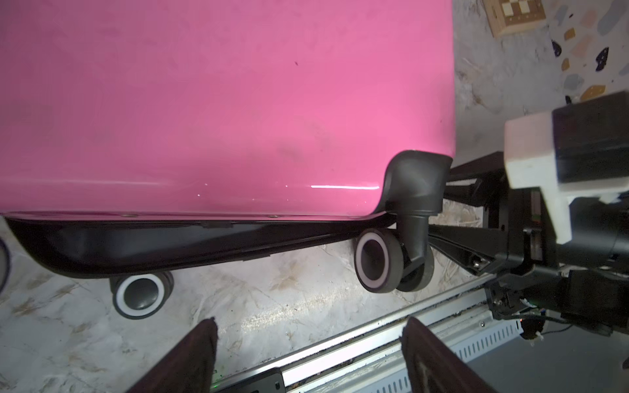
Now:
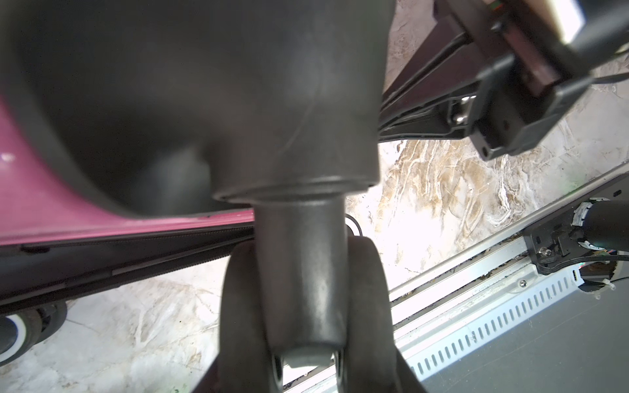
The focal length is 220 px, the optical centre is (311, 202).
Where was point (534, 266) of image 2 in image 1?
[490, 312]
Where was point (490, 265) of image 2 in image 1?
[461, 306]
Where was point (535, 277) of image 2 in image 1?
[491, 321]
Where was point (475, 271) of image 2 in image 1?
[450, 309]
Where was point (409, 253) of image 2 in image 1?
hidden
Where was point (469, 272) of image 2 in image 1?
[446, 309]
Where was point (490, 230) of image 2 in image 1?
[463, 280]
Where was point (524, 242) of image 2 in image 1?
[484, 292]
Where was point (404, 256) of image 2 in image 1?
hidden
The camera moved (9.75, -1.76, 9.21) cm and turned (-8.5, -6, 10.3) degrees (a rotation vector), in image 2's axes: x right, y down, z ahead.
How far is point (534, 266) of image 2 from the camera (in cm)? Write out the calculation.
In image 1: (490, 312)
Lens distortion: small, but non-square pixels can throw off triangulation
Depth by eye ~ 32.5 cm
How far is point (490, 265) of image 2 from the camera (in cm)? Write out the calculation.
In image 1: (461, 306)
Lens distortion: small, but non-square pixels can throw off triangulation
Depth by eye ~ 31.8 cm
